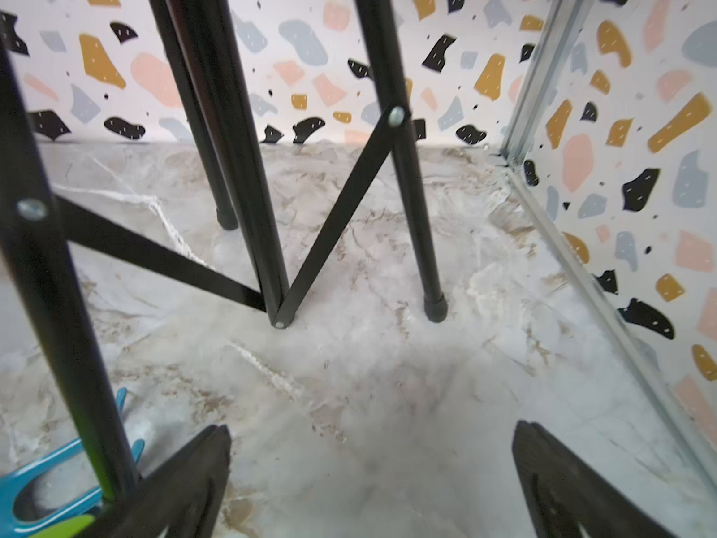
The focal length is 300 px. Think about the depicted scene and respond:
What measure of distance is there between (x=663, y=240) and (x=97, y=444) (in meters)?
0.41

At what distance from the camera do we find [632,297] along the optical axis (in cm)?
28.7

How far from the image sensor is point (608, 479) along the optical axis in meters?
0.17

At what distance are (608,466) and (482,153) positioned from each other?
0.35m

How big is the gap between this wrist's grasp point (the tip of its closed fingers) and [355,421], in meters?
0.10

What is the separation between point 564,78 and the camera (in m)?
0.37

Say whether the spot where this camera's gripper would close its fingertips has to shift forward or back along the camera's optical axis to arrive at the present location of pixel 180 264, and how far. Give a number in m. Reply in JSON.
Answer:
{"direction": "forward", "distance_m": 0.047}

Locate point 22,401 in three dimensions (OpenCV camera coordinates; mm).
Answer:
(-208, 77, 199)

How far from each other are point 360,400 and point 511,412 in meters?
0.10

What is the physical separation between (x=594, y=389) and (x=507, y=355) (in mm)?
61

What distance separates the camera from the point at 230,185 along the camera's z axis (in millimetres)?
149

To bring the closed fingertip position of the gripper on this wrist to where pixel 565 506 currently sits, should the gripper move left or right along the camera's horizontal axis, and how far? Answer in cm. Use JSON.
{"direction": "right", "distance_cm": 4.5}

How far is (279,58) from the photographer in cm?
37.7

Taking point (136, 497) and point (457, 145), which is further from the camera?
point (457, 145)

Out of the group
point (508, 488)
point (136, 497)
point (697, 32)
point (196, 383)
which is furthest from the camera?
point (697, 32)

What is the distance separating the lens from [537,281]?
26.8 centimetres

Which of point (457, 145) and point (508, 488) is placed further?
point (457, 145)

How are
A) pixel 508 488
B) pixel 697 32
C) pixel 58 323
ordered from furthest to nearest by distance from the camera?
pixel 697 32, pixel 508 488, pixel 58 323

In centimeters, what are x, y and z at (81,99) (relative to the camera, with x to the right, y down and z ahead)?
(-35.4, -20.3, 40.5)

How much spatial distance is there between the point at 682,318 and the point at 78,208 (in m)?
0.40

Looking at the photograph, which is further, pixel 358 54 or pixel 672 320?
pixel 358 54

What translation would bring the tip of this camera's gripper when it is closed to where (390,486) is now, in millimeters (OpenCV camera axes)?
(13, 64, 75)

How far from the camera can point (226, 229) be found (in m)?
0.30

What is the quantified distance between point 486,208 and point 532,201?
0.10m

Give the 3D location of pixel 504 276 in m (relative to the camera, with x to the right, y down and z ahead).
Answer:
(0.135, 0.006, 0.272)

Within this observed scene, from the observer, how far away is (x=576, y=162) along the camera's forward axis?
13.89 inches

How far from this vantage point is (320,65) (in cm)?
38.3
